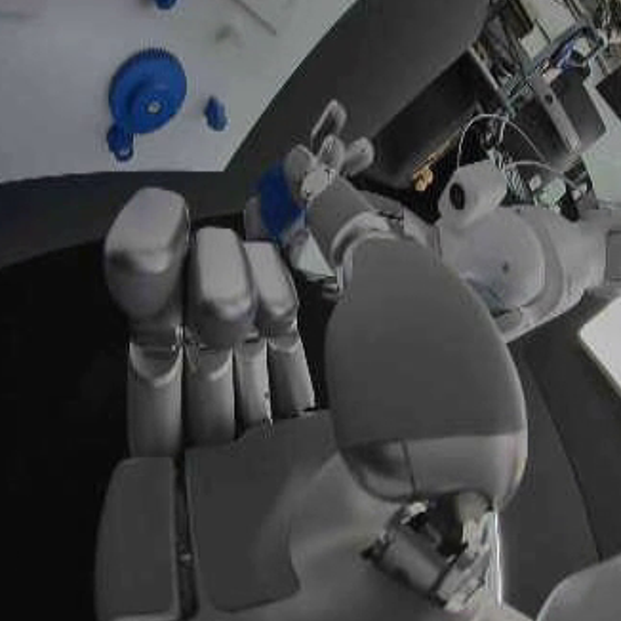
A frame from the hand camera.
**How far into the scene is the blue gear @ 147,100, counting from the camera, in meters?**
0.130 m

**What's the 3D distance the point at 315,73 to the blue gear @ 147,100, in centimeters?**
20.8 cm

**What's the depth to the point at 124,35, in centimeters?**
9.5 cm

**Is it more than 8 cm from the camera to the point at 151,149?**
Yes

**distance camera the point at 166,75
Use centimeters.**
12.9 cm

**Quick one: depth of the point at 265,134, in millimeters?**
312 mm

